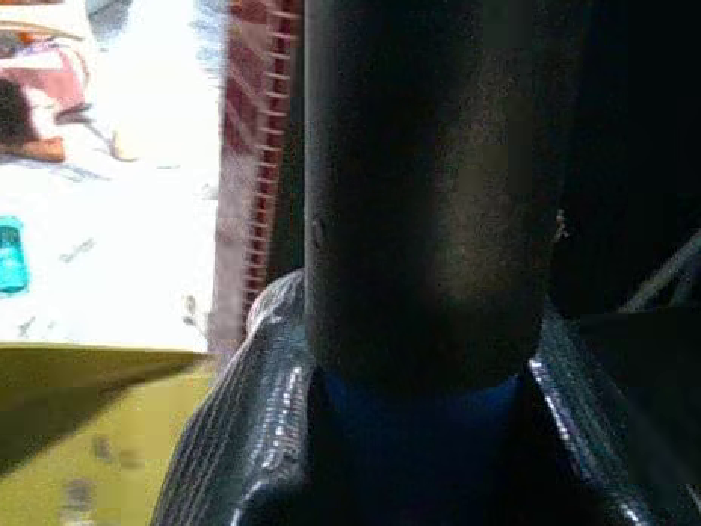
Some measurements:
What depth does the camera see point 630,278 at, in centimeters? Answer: ~88.8cm
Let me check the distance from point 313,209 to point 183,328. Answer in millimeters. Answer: ~1172mm
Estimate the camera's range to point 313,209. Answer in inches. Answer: ~2.4in
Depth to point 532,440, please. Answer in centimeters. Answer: ~6.4cm
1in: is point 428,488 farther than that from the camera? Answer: Yes
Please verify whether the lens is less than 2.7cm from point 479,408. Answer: No
